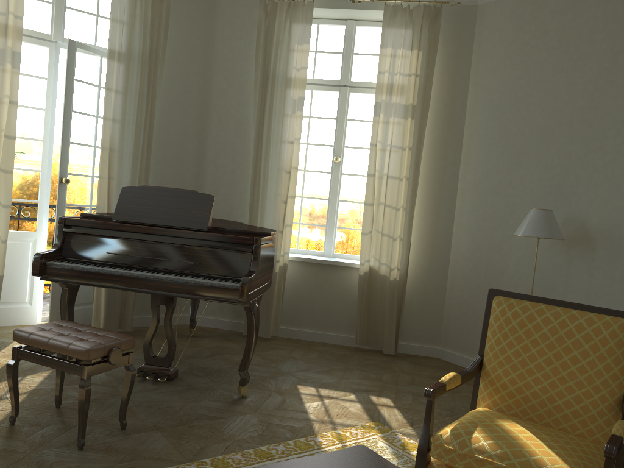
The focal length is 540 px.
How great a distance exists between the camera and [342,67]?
5768 millimetres

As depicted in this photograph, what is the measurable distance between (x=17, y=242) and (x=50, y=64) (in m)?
1.70

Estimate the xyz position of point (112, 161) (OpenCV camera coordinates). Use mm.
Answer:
(-1831, -663, 4959)

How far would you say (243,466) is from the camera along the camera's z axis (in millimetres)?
2851

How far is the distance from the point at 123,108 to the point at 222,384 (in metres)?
2.72

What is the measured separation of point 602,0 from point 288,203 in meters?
3.19

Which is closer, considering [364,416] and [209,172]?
[364,416]

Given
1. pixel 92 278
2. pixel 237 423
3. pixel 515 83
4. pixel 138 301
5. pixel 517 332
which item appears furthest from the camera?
pixel 138 301

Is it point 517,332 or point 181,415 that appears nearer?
point 517,332

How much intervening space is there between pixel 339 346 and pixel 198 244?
234cm

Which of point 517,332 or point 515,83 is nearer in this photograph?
point 517,332

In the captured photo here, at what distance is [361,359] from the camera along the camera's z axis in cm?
512

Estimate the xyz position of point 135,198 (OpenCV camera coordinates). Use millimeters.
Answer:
(-1283, -259, 3929)

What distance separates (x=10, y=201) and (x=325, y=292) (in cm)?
301

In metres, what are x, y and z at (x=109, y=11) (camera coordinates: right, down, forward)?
(-2.01, -2.21, 5.35)

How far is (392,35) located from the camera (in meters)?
5.24

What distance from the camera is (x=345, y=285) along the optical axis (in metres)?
5.56

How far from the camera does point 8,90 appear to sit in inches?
179

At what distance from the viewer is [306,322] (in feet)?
18.5

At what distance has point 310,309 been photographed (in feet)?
18.5

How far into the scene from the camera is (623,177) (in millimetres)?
4104

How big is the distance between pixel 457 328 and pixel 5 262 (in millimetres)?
4144

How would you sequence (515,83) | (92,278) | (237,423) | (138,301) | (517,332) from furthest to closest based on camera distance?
(138,301)
(515,83)
(92,278)
(237,423)
(517,332)
